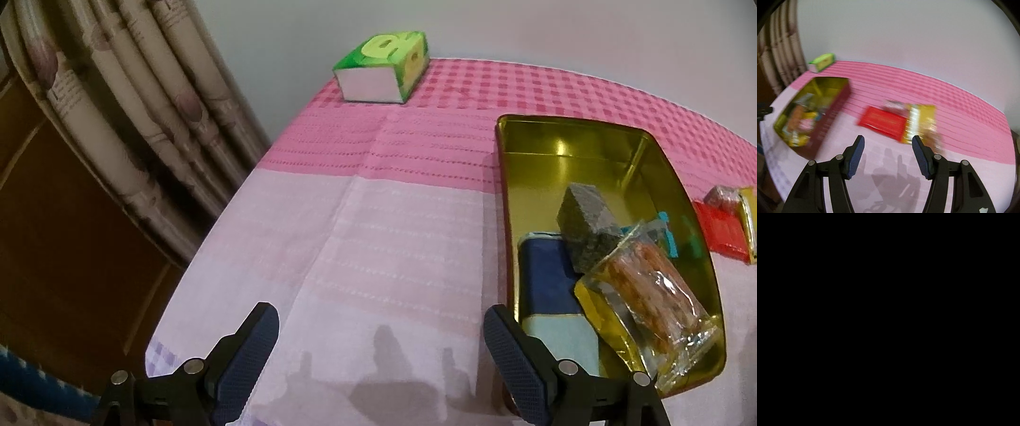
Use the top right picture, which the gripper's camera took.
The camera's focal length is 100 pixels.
1. Checking: how far is the yellow-and-white packet at [921, 121] from the small silver-wrapped snack at [895, 104]?
Roughly 68 mm.
2. The red packet at [883, 122], length end to end?
Roughly 99 mm.
